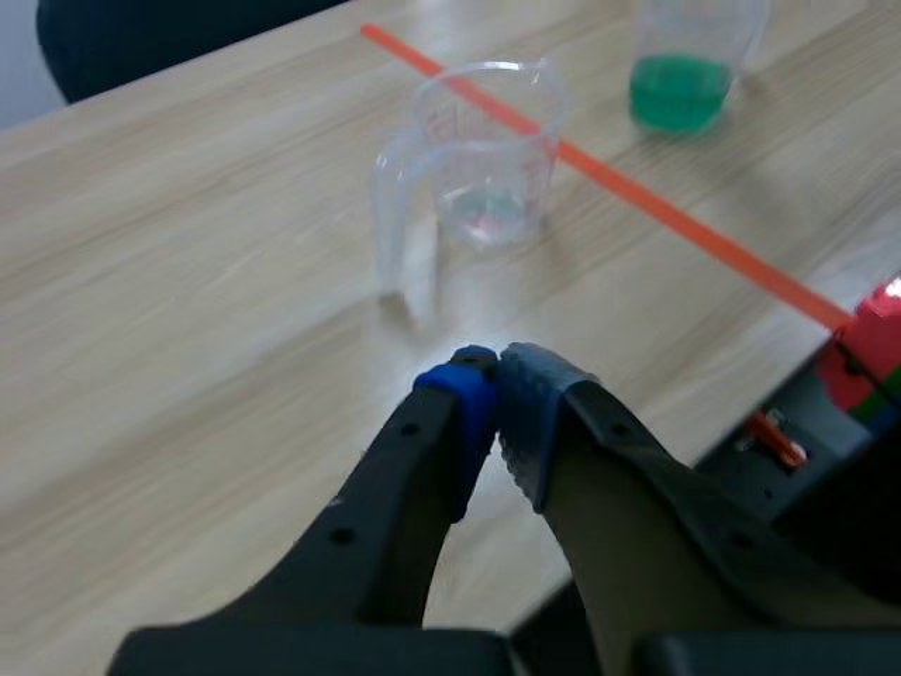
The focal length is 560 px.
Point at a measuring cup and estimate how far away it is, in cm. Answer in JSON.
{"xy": [489, 172], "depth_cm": 31.5}
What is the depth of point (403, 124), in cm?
46.8
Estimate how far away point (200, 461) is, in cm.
29.0
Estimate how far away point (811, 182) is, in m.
0.40
